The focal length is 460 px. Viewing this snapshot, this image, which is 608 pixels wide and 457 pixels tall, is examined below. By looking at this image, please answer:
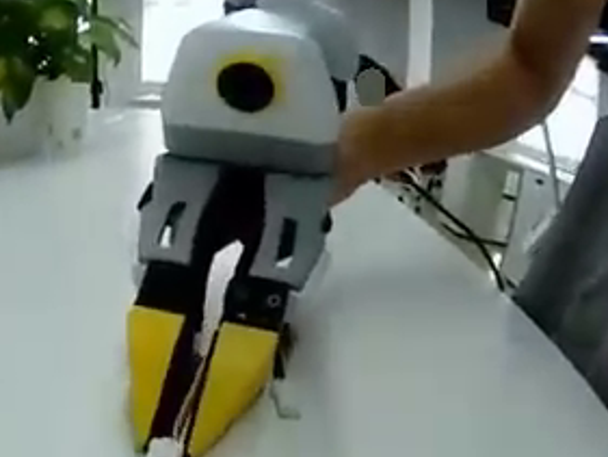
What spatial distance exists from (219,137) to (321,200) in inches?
2.07

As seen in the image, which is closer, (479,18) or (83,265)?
(83,265)

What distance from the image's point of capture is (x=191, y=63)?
17.1cm

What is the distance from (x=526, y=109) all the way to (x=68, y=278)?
358 mm

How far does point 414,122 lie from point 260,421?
22.4 centimetres

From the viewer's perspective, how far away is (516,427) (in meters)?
0.185

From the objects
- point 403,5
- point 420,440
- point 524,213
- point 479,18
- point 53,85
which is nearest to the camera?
point 420,440

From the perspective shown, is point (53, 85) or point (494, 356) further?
point (53, 85)

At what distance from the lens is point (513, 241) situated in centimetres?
323.9

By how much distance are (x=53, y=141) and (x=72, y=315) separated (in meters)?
0.480

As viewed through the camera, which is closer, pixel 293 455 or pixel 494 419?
pixel 293 455

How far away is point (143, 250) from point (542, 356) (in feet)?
0.805

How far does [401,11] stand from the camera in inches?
206.63

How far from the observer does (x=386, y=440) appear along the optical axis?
0.541 feet

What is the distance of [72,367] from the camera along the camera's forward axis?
0.168 metres

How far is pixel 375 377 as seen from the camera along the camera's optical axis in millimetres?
206

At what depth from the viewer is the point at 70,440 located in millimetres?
129

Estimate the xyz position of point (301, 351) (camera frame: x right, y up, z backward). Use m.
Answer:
(0.000, -0.059, -0.217)

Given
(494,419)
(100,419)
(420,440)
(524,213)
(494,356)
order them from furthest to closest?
(524,213) > (494,356) > (494,419) > (420,440) > (100,419)

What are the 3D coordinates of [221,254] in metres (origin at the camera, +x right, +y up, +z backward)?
(-0.058, -0.018, -0.316)

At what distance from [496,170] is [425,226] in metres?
3.506

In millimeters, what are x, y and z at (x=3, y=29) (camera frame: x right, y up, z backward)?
(-377, 291, -479)

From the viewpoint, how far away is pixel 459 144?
1.065 ft
